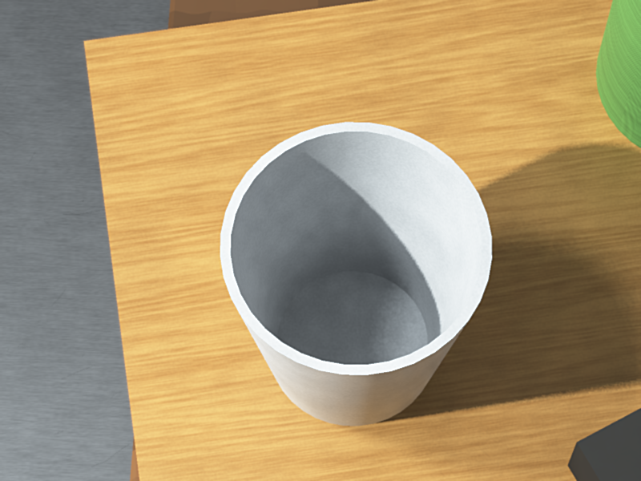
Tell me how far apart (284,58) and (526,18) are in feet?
0.287

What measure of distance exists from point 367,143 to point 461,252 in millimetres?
45

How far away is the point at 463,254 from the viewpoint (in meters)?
0.653

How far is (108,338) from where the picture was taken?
5.027 ft

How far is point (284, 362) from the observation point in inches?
24.84

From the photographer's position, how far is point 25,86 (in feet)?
5.274

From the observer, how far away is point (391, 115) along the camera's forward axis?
2.447 ft

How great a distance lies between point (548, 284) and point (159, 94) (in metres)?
0.152

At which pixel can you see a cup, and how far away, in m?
(355,265), 0.716 m

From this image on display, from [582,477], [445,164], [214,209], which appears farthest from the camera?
[214,209]

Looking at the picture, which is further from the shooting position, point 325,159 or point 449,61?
point 449,61

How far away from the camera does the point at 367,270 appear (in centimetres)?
71.8

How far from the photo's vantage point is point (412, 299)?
2.349ft

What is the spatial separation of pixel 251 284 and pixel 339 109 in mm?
107

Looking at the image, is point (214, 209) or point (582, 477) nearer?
point (582, 477)

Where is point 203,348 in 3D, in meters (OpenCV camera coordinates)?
(-0.039, 0.036, 0.714)

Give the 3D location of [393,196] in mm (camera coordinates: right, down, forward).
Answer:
(23, -14, 672)

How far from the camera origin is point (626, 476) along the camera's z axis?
2.195 ft
